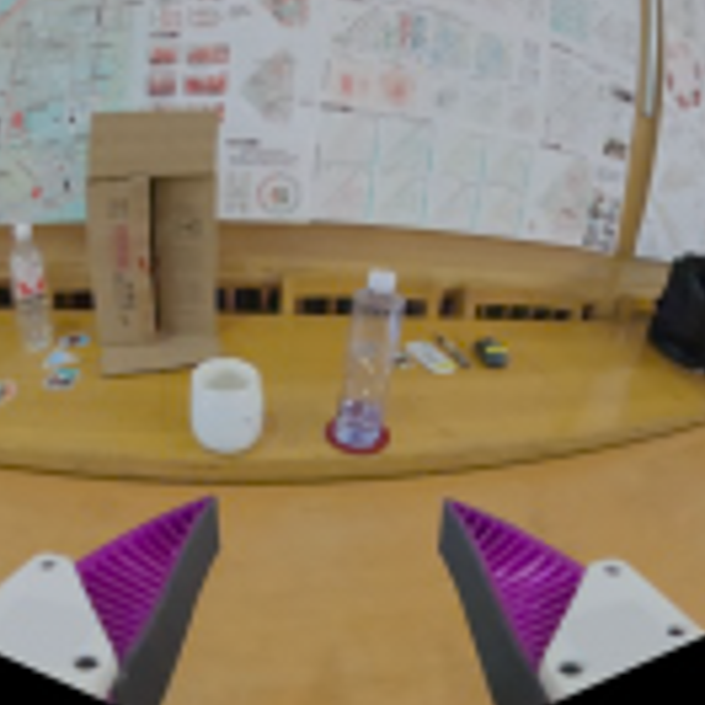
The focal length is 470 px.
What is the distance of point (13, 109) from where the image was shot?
0.67 metres

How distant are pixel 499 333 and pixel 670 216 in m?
0.72

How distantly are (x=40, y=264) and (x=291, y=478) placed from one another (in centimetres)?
55.5

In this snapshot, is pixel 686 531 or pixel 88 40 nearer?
pixel 686 531

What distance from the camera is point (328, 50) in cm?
77.0

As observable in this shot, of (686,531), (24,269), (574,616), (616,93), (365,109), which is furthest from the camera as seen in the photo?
(616,93)

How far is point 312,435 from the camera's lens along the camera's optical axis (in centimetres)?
63.9

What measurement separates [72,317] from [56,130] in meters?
0.40

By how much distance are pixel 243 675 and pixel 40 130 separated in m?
1.00

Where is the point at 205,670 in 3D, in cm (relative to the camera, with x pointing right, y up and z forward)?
(-13.7, -31.1, 35.7)

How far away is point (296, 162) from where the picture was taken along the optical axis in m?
0.87

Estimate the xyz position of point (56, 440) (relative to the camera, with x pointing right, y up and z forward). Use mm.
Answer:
(-397, -124, 530)

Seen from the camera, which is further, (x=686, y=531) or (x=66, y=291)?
(x=66, y=291)

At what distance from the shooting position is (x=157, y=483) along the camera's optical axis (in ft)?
1.86

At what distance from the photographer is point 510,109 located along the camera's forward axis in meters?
0.89

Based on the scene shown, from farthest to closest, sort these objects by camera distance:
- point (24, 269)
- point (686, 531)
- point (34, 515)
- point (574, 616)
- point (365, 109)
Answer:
point (365, 109) → point (24, 269) → point (686, 531) → point (34, 515) → point (574, 616)

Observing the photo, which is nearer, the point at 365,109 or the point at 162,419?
the point at 162,419

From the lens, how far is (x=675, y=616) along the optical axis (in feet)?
0.22

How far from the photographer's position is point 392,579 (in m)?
0.49

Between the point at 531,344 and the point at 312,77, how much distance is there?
0.73 metres

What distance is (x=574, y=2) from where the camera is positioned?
772 mm

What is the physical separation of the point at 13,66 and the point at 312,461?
3.197 feet

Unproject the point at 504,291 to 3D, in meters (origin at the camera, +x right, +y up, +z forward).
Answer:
(0.374, 0.148, 1.098)
